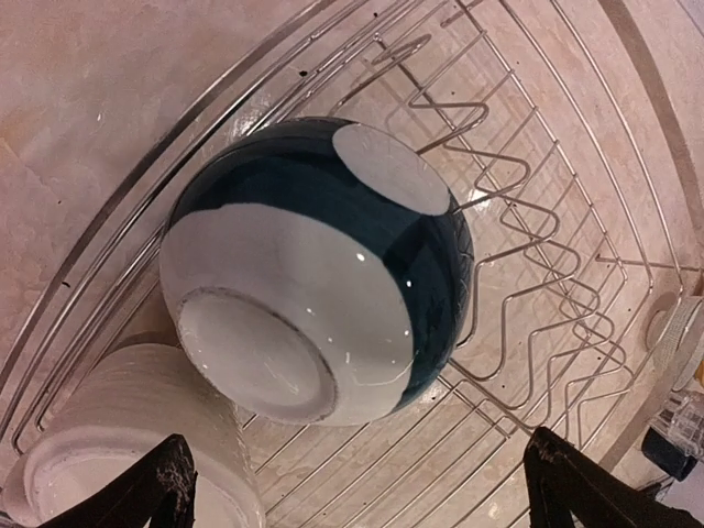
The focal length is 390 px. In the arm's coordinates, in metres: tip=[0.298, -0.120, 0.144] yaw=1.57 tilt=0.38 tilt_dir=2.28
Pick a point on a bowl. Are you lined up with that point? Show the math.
Bowl: at (316, 255)
Going straight down, the gripper lands at: (339, 420)
Gap right in the image ≈ -0.005 m
Gap up in the image ≈ 0.052 m
Image right, in the arm's axes = (cos(yaw), sin(yaw)) = (cos(1.57), sin(1.57)) = (0.001, 1.000)
Image up, in the arm's axes = (-sin(yaw), cos(yaw)) = (-1.000, 0.001)
Move = gap right × image right + gap up × image up = -0.005 × (0.001, 1.000) + 0.052 × (-1.000, 0.001) = (-0.052, -0.005) m
New position = tip + move = (0.298, -0.120) + (-0.052, -0.005) = (0.246, -0.125) m
Distance to move = √((-0.052)² + (-0.005)²) = 0.052 m
Lined up (within 0.02 m)? 0.052 ≥ 0.02, so no
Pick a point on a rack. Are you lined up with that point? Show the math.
Rack: at (551, 354)
Going straight down, the gripper lands at: (339, 420)
Gap right in the image ≈ 0.221 m
Gap up in the image ≈ -0.076 m (as if seen from straight overhead; perspective puts the point's pixel above the landing spot)
Image right, in the arm's axes = (cos(yaw), sin(yaw)) = (cos(1.57), sin(1.57)) = (0.001, 1.000)
Image up, in the arm's axes = (-sin(yaw), cos(yaw)) = (-1.000, 0.001)
Move = gap right × image right + gap up × image up = 0.221 × (0.001, 1.000) + (-0.076) × (-1.000, 0.001) = (0.076, 0.221) m
New position = tip + move = (0.298, -0.120) + (0.076, 0.221) = (0.374, 0.101) m
Distance to move = √(0.076² + 0.221²) = 0.234 m
Lined up (within 0.02 m)? 0.234 ≥ 0.02, so no
